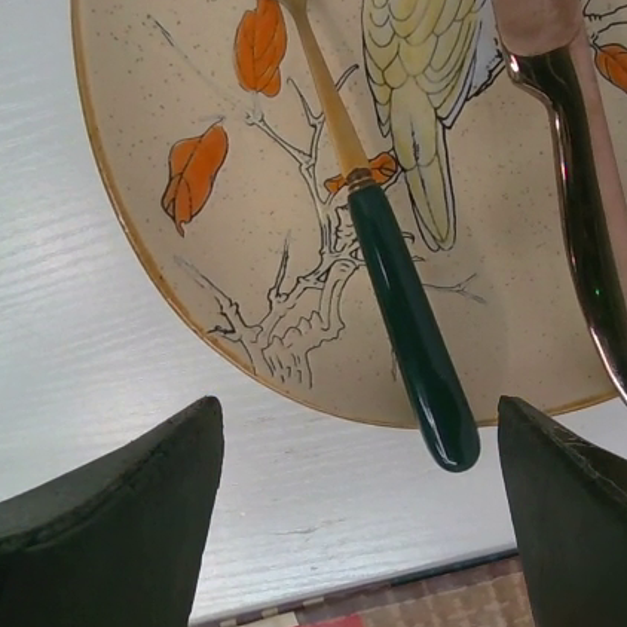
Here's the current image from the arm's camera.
Question: Is the knife at (538, 17) within the 0.071 m mark from the gripper's fingertips when measured in a straight line? True or false?
Answer: false

Question: Which way must the bird-painted plate at (205, 121) move to reach the knife at (538, 17), left or right?
Answer: right

Question: In the image, should the bird-painted plate at (205, 121) move up or down to reach the knife at (538, 17)?
Answer: up

